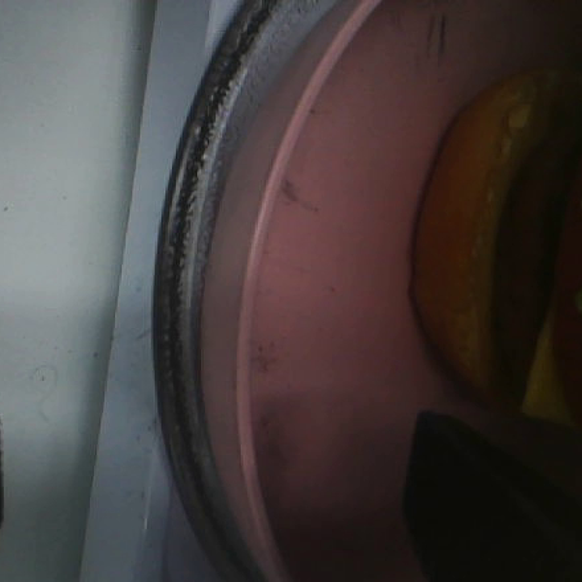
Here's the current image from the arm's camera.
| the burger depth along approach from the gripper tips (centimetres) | 6.9 |
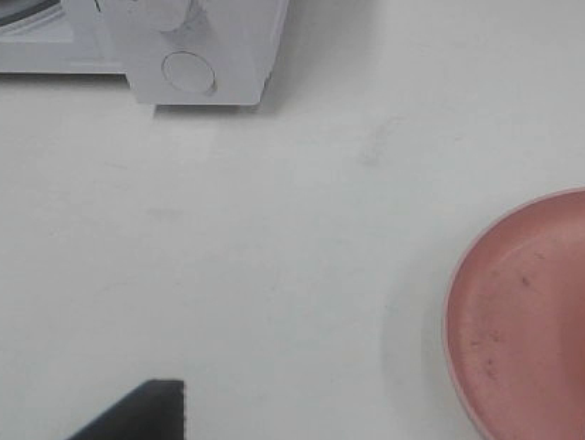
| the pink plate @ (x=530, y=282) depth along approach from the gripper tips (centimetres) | 27.9 |
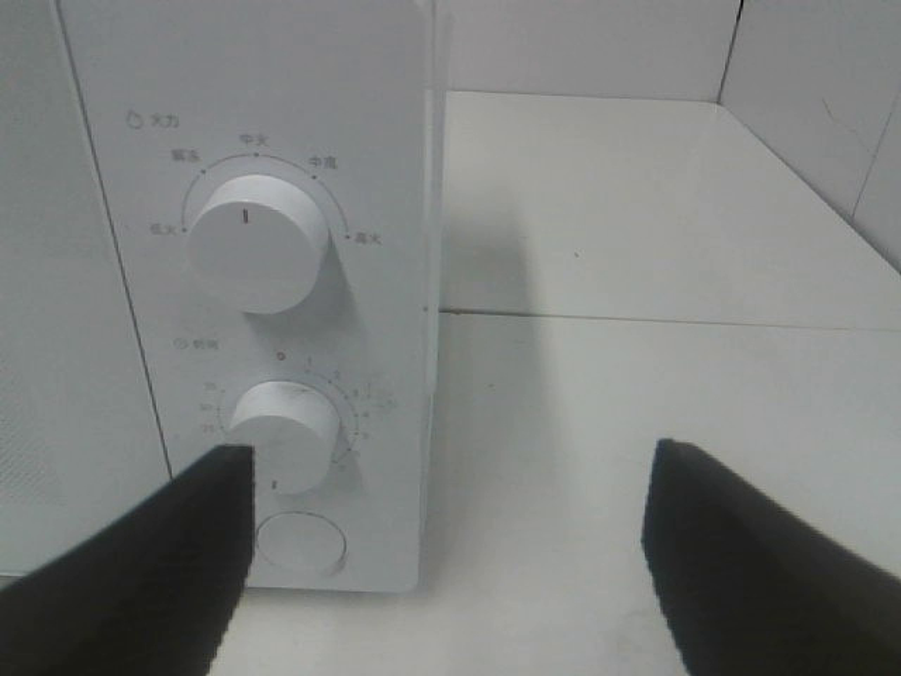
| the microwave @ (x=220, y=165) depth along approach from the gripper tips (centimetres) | 10.2 |
